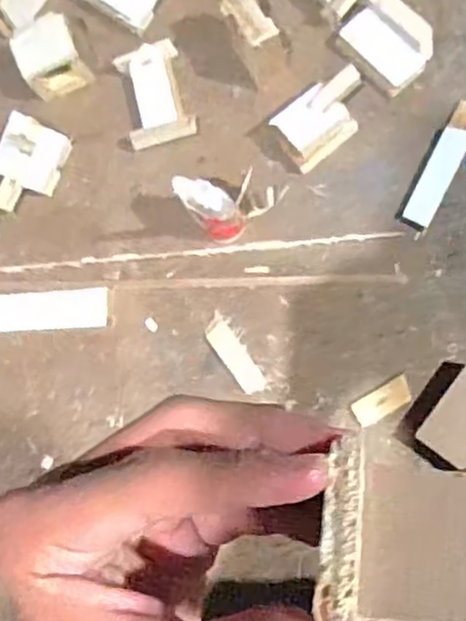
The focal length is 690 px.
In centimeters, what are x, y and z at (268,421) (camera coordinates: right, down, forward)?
(1.0, 3.2, 19.6)

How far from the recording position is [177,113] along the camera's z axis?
2.474 feet

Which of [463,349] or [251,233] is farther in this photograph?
[251,233]

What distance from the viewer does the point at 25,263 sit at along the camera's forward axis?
77.2 centimetres

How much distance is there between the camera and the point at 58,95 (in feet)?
2.64

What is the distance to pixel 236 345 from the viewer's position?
695mm

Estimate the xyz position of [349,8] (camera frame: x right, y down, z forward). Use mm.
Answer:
(115, -282, 709)

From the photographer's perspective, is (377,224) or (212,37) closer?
(377,224)

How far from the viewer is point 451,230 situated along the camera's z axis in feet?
2.16

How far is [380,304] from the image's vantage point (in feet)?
2.20

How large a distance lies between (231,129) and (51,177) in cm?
19.6

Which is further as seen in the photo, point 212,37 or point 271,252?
point 212,37

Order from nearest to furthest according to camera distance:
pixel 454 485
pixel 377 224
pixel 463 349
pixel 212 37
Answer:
pixel 454 485 < pixel 463 349 < pixel 377 224 < pixel 212 37

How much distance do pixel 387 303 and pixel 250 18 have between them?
11.21 inches

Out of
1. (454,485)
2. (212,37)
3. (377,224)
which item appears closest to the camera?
(454,485)

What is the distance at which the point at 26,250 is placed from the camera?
2.557 ft

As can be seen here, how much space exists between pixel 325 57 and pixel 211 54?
12.4cm

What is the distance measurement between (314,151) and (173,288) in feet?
0.63

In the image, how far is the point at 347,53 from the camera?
2.369ft

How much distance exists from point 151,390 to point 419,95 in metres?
0.40

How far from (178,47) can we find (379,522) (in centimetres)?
69.8

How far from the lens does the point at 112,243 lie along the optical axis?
0.76 meters

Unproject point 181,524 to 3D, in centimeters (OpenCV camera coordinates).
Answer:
(-1.7, 7.1, 22.2)
